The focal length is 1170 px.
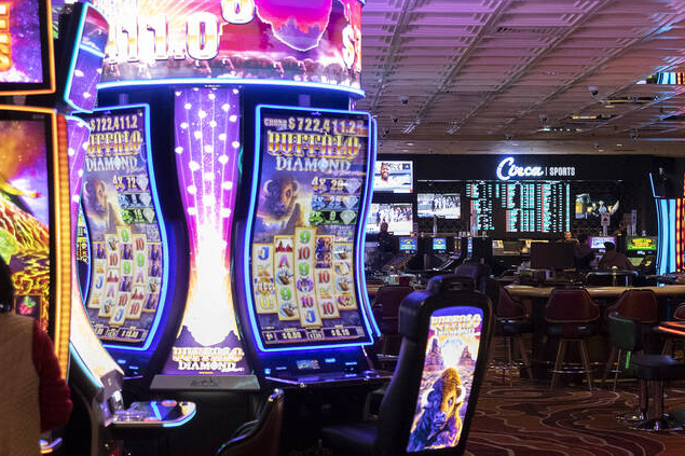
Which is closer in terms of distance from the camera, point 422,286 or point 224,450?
point 224,450

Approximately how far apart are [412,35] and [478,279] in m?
2.74

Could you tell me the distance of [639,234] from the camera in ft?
68.6

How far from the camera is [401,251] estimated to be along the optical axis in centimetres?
1681

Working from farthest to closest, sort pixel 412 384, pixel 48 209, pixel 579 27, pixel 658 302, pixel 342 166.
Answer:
pixel 658 302 → pixel 579 27 → pixel 342 166 → pixel 412 384 → pixel 48 209

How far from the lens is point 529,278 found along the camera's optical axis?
11692 millimetres

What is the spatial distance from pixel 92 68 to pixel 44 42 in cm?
44

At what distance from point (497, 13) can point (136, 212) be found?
392cm

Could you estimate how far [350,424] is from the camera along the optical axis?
5.54 m

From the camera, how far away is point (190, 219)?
582 cm

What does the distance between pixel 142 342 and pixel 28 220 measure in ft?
7.19

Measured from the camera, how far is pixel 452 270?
12966 millimetres

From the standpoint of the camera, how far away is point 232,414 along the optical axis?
18.7ft

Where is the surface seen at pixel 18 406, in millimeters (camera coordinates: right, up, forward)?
(-847, -473, 3143)

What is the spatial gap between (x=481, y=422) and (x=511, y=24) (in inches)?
124

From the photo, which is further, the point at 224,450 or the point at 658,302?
the point at 658,302

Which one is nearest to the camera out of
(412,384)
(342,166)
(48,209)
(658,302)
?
(48,209)

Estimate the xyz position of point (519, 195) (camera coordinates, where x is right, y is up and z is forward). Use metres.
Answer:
(3.17, 0.58, 20.80)

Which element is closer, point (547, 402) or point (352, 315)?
point (352, 315)

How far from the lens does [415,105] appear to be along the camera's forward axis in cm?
1515

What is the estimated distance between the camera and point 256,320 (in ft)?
18.7

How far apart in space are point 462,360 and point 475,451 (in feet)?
7.78

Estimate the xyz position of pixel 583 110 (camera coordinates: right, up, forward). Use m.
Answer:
(3.15, 1.55, 15.17)
